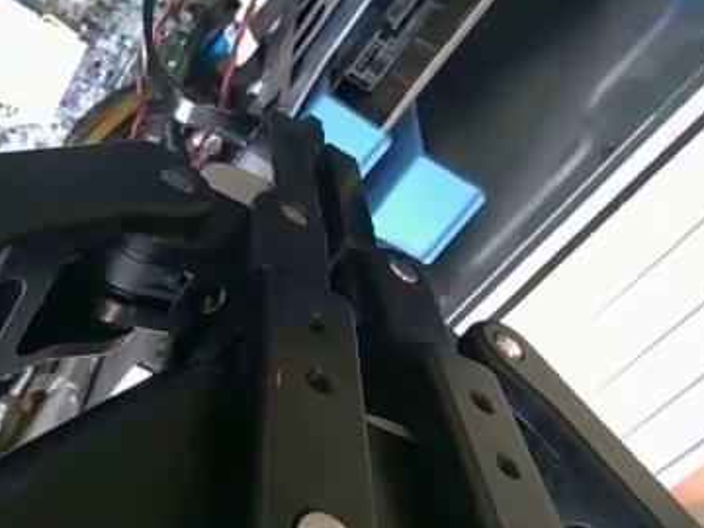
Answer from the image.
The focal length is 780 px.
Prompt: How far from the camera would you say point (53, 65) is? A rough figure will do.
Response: 32 cm

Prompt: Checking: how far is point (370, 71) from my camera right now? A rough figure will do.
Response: 19 cm

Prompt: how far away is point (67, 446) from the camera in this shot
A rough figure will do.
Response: 7 cm

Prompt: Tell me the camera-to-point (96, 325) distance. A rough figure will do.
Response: 10 cm

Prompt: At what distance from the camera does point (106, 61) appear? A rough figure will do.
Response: 32 cm

